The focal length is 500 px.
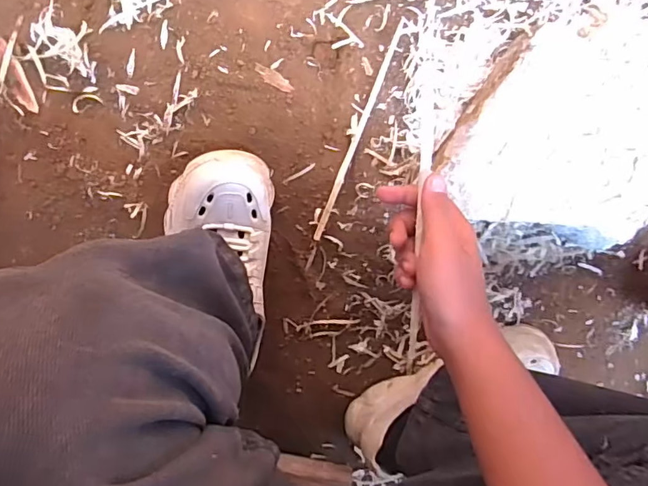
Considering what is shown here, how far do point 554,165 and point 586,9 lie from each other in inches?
7.93

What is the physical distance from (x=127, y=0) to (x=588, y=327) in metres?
0.705

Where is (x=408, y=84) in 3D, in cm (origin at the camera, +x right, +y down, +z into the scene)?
(9.3, -17.9, 54.1)

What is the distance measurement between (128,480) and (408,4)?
1.717 ft

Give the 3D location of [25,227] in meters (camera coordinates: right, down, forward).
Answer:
(-0.345, -0.021, 0.570)

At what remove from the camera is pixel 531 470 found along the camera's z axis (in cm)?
34.2

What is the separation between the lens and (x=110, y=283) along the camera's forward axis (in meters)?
0.239

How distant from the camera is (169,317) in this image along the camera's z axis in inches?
10.54

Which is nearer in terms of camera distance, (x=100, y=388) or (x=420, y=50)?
(x=100, y=388)

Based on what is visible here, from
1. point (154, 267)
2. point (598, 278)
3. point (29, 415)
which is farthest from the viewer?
point (598, 278)

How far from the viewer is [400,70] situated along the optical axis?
542mm

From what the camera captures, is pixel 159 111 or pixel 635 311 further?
pixel 635 311

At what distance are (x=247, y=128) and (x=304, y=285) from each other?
0.711 feet

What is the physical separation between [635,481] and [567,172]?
26.3 centimetres

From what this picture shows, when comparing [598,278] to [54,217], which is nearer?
[54,217]

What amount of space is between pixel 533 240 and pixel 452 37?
10.10 inches

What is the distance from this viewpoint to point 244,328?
51.4 cm

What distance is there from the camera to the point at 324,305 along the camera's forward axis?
66.3cm

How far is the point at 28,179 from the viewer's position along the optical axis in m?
0.537

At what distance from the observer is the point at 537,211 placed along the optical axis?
512 millimetres

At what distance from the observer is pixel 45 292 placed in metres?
0.212

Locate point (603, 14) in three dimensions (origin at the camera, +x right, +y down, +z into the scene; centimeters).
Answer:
(30.3, -25.0, 52.3)

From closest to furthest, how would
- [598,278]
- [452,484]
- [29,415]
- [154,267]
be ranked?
[29,415] < [154,267] < [452,484] < [598,278]
